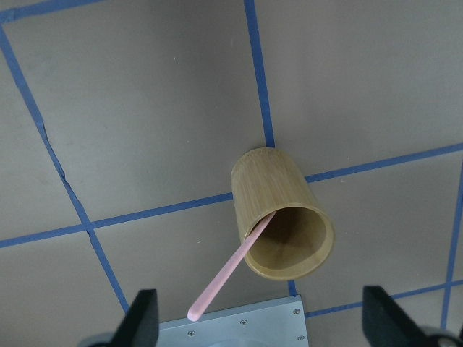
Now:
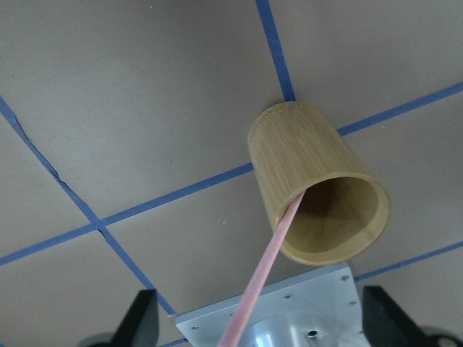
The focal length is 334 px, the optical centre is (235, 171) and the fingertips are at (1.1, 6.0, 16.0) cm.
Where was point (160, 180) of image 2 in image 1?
[152, 195]
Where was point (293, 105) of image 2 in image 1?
[272, 151]
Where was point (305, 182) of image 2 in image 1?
[272, 207]
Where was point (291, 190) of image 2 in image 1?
[260, 212]
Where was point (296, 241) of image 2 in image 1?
[259, 257]
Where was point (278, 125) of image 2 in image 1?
[258, 163]
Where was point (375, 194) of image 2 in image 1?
[324, 226]
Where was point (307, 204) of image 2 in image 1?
[272, 232]
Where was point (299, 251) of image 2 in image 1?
[260, 265]
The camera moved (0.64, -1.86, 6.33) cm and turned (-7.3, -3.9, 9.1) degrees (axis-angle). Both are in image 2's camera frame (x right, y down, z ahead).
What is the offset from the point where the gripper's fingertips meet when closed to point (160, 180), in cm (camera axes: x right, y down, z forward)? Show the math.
In image 1: (152, 195)
Lens distortion: small
Corrected for the turn = (152, 195) rotated by (7.3, 3.9, -9.1) degrees = (177, 163)
Disparity in x = 177 - 160 = 17 px
Pixels from centre = 177 - 235 = -58 px
Depth = (focal length * move right - pixels from centre * move ahead) / disparity = (334 * 0.64 - (-58) * 6.33) / 17 = (213.76 - (-367.14)) / 17 = 580.9 / 17 = 34.2 cm
Right of the camera = (x - centre x) * depth / focal length = (160 - 235) * 34.2 / 334 = -7.7 cm
Down from the camera = (y - centre y) * depth / focal length = (180 - 171) * 34.2 / 334 = 0.9 cm
Offset = (right, down, depth) - fingertips = (-7.7, 0.9, 34.2) - (1.1, 6.0, 16.0) = (-8.8, -5.1, 18.2) cm
Between the fingers? no
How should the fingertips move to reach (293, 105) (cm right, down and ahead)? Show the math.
In image 1: (272, 151)
Lens distortion: small
Corrected for the turn = (272, 151) rotated by (7.3, 3.9, -9.1) degrees = (289, 100)
Disparity in y = 100 - 105 = -5 px, too small to triangulate
Estimated depth: about 30.8 cm
Right of the camera = (x - centre x) * depth / focal length = (293 - 235) * 30.8 / 334 = 5.3 cm
Down from the camera = (y - centre y) * depth / focal length = (105 - 171) * 30.8 / 334 = -6.1 cm
Offset = (right, down, depth) - fingertips = (5.3, -6.1, 30.8) - (1.1, 6.0, 16.0) = (4.2, -12.1, 14.8) cm
Between the fingers? no
